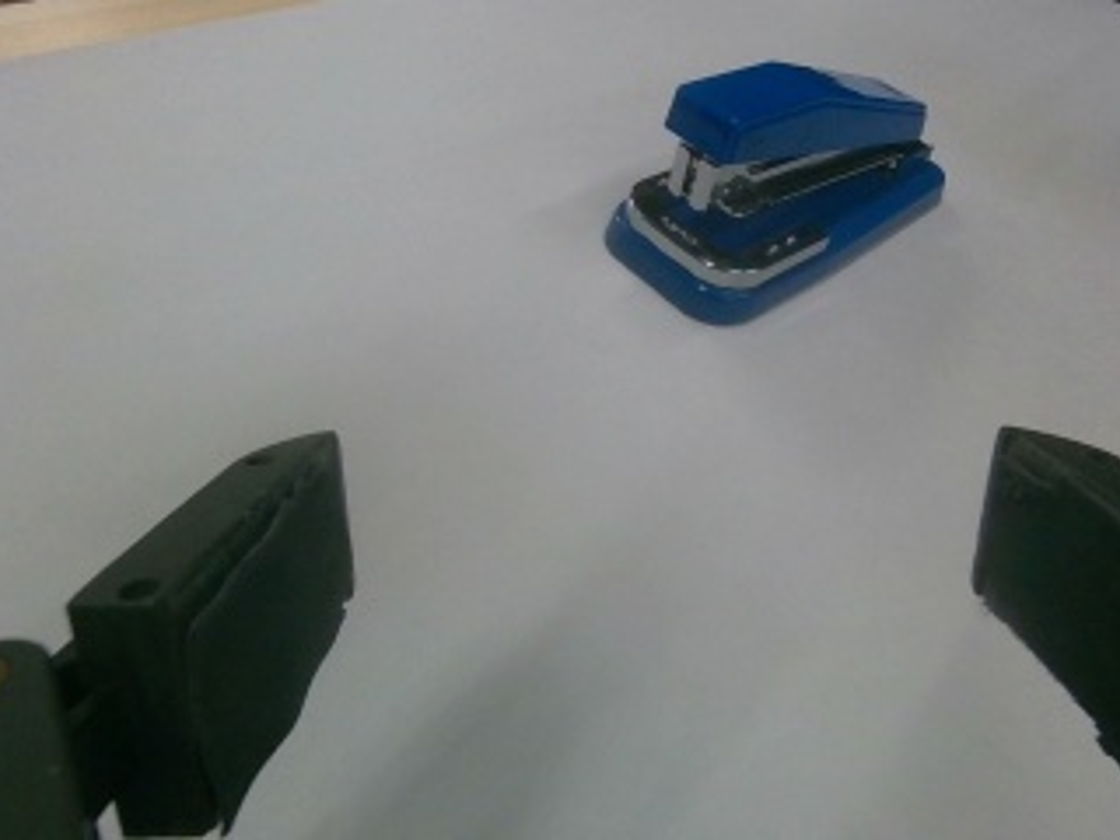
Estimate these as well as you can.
the stapler at pixel x=803, y=176 length estimate - 10 centimetres
